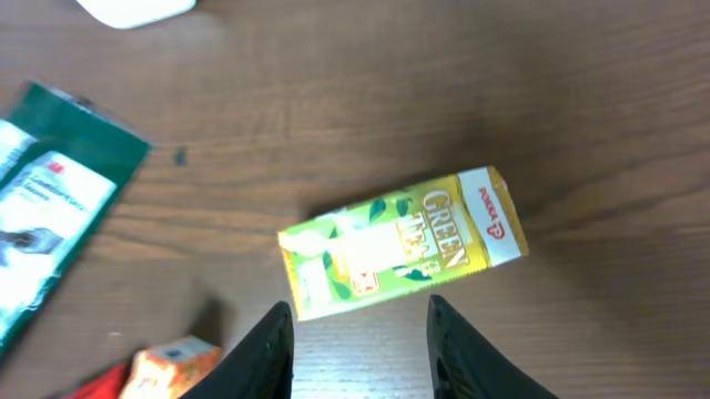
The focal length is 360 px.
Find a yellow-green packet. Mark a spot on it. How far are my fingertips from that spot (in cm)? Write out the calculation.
Where the fingertips would meet: at (350, 330), depth ≈ 9.5 cm
Yellow-green packet: at (423, 236), depth ≈ 19.5 cm
Ahead = object depth − fingertip depth = 19.5 − 9.5 = 10.0 cm
Right of the fingertips ≈ 3.9 cm
Down from the fingertips ≈ -1.4 cm
Straight-line distance = √(ahead² + right² + down²) = √(10.0² + 3.9² + (-1.4)²) = 10.8 cm
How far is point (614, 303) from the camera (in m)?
0.215
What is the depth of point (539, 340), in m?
0.217
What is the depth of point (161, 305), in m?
0.256
